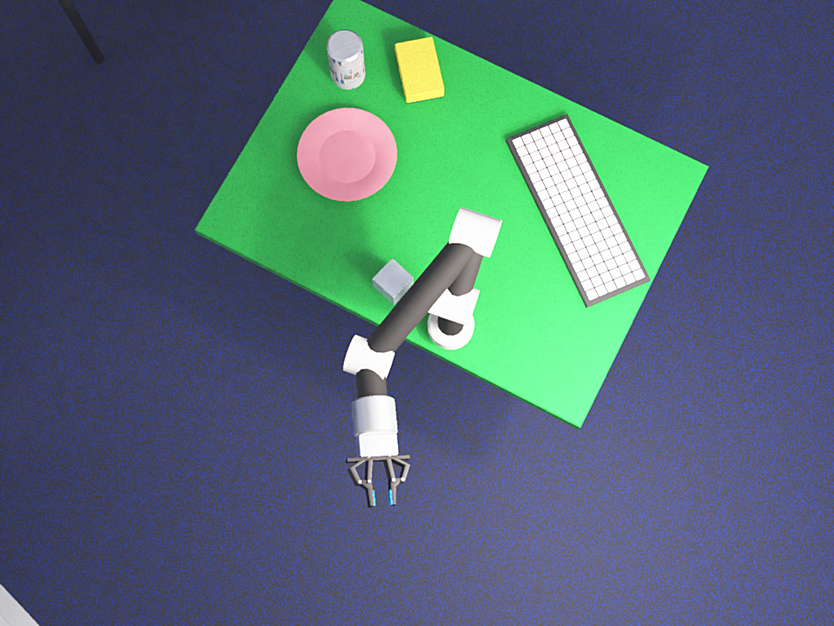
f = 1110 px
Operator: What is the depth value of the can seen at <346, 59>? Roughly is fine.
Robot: The depth is 7 ft.
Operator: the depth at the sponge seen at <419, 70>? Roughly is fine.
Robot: Roughly 7 ft.
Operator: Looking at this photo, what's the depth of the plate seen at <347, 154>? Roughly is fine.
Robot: Approximately 7 ft.
